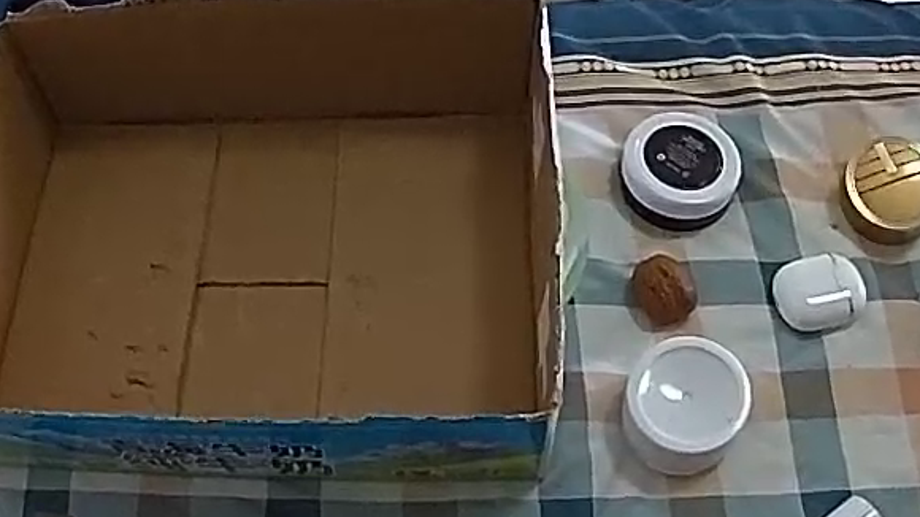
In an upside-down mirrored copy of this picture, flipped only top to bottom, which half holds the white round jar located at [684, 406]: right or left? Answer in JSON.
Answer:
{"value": "right"}
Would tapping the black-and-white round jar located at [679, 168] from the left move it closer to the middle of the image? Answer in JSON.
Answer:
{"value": "no"}
